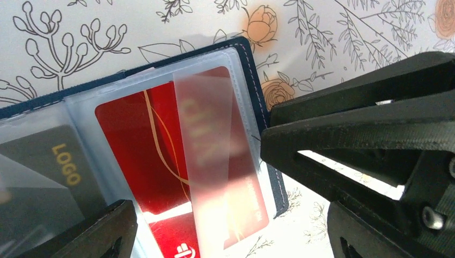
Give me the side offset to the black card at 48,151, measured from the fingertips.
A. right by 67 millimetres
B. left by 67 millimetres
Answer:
B. left by 67 millimetres
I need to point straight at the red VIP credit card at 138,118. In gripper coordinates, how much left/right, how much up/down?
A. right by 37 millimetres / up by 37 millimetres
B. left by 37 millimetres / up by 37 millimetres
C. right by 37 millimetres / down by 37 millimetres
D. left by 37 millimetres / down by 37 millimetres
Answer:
B. left by 37 millimetres / up by 37 millimetres
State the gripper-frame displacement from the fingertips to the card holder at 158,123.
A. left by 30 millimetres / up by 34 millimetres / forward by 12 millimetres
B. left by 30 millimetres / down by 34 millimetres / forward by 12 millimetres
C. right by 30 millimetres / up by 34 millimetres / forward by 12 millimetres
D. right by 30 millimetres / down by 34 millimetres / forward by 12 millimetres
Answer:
A. left by 30 millimetres / up by 34 millimetres / forward by 12 millimetres
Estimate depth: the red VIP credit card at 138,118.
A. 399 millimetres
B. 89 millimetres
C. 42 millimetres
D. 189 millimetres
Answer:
B. 89 millimetres
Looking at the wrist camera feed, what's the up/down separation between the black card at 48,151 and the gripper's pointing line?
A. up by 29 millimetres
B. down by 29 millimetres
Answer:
A. up by 29 millimetres
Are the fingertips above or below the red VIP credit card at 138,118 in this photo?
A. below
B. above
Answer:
A. below
